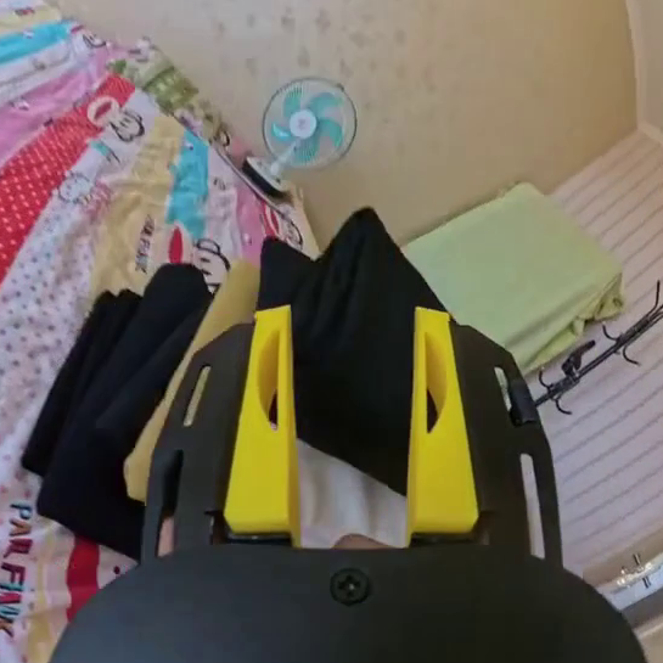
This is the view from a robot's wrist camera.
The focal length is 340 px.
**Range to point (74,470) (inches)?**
Around 10.1in

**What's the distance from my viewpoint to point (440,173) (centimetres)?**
Around 161.9cm

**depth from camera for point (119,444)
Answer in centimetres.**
Around 28.1cm

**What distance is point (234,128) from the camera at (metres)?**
Around 1.239m

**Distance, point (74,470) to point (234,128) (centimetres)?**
Around 138.2cm

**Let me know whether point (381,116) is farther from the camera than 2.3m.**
No

